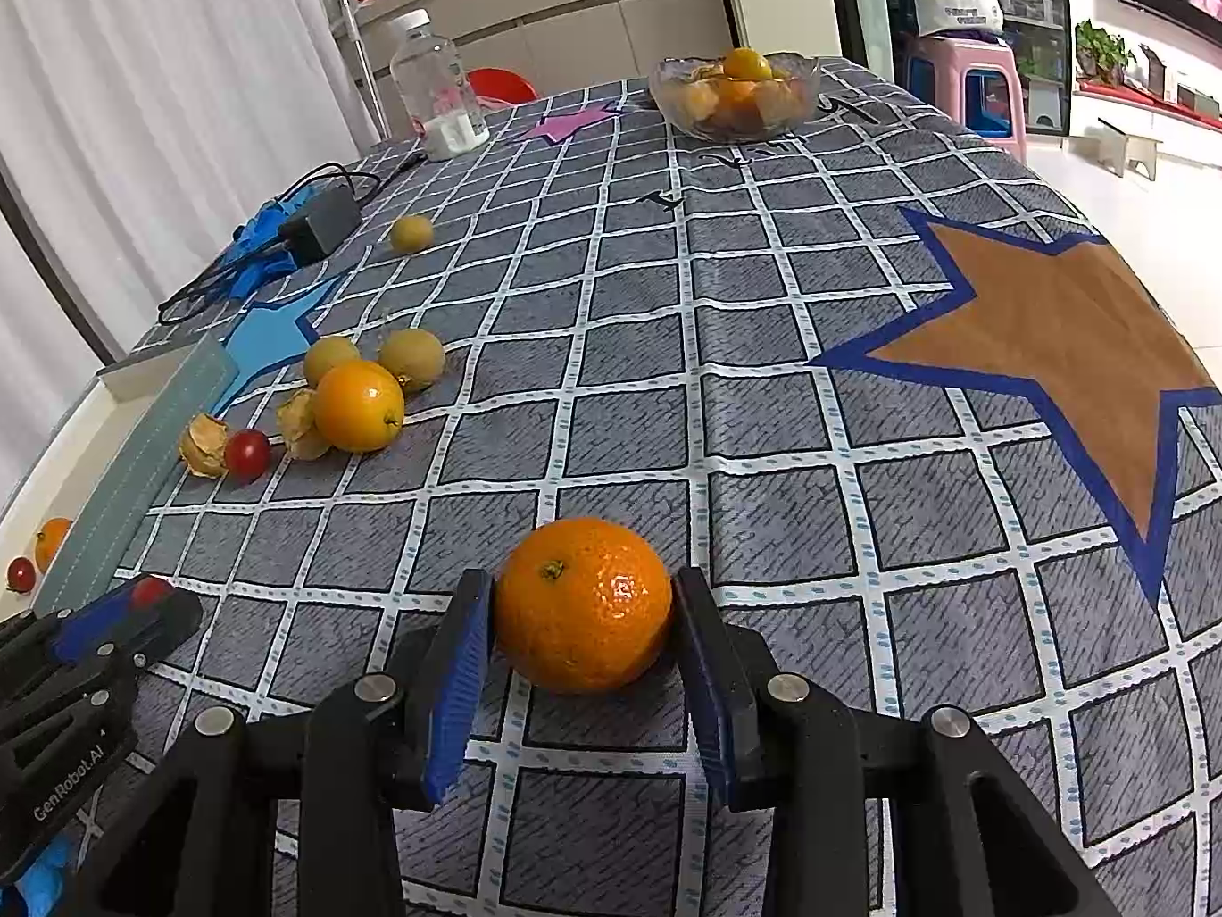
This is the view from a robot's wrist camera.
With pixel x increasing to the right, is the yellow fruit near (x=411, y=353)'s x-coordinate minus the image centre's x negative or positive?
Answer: negative
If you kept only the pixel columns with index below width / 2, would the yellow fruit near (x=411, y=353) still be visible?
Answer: yes
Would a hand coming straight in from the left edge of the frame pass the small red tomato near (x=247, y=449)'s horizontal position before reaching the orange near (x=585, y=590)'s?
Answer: yes
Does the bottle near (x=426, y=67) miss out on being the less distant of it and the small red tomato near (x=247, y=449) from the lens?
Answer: yes
